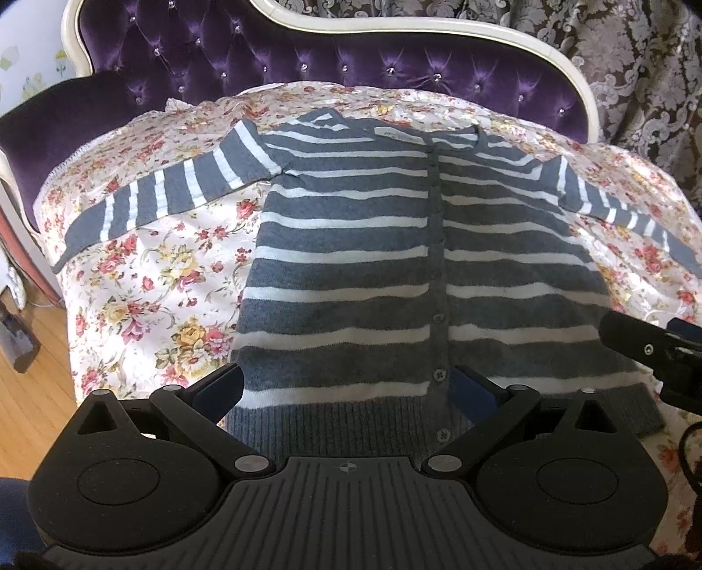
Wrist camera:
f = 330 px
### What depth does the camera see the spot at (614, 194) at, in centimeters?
I'd say 38.8 centimeters.

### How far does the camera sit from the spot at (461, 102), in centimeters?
Around 56.6 centimeters.

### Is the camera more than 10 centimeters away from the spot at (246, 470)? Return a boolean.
False

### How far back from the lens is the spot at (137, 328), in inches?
It's roughly 9.2 inches from the lens.

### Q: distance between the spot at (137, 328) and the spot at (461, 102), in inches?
approx 26.8 inches

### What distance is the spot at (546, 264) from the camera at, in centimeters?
The spot at (546, 264) sits about 25.5 centimeters away.

